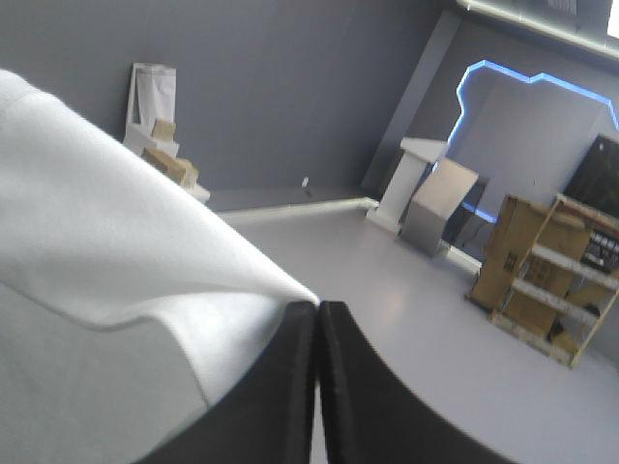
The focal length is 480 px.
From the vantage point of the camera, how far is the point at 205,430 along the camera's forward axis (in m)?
0.067

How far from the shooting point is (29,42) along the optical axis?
7.592ft

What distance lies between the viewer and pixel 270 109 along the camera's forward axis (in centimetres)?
423.4

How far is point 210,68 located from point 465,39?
431.0 cm

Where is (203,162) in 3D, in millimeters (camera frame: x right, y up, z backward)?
(-854, 382, -3892)

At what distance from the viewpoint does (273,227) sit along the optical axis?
443.4 centimetres

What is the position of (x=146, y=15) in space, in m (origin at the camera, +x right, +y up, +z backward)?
(-0.931, 1.116, -2.772)

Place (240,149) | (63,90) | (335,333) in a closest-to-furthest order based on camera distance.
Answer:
(335,333)
(63,90)
(240,149)

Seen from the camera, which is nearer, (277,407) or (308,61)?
(277,407)

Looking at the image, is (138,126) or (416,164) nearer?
(138,126)

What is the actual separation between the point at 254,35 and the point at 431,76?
374.4 centimetres

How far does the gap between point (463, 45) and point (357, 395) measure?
276.91 inches

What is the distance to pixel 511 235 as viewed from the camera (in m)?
4.920

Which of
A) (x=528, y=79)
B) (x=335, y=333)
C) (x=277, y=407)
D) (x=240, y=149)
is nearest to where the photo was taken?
(x=277, y=407)

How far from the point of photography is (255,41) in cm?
362.1

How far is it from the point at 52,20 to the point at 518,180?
5.176 meters

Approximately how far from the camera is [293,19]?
3860mm

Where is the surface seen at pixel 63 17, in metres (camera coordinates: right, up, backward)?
(-1.216, 0.953, -2.394)

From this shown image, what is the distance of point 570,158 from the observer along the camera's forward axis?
5535 mm

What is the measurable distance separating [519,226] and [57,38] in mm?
4319

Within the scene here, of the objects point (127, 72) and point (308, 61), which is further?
point (308, 61)

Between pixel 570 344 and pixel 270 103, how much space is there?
370.9 centimetres

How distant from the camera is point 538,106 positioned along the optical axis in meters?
5.784
